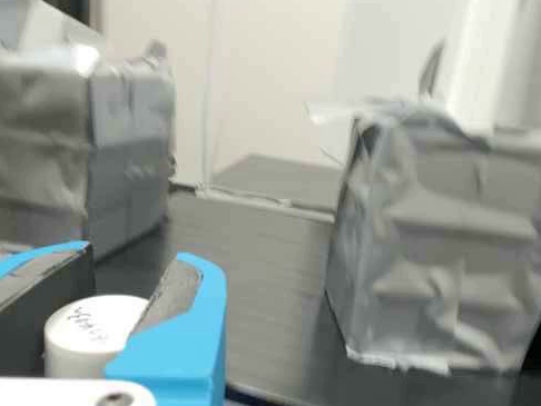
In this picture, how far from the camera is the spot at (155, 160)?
34.2 cm.
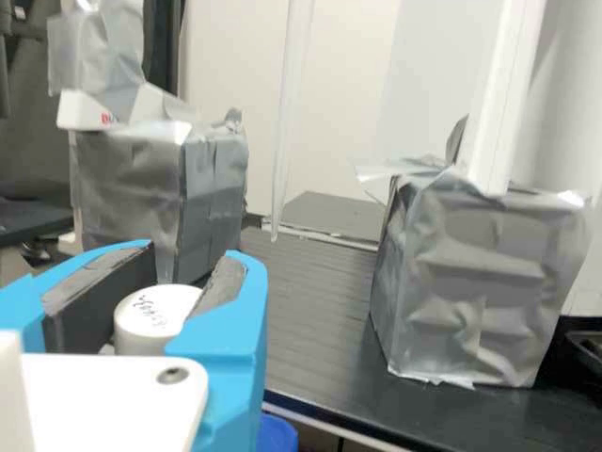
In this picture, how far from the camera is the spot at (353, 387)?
23.0 cm.
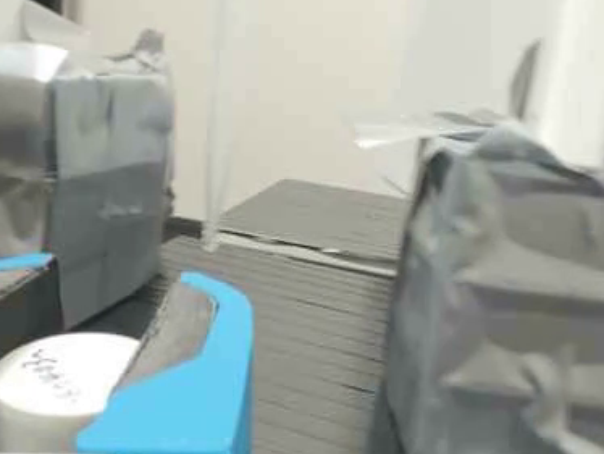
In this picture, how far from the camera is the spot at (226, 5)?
24.2 cm.
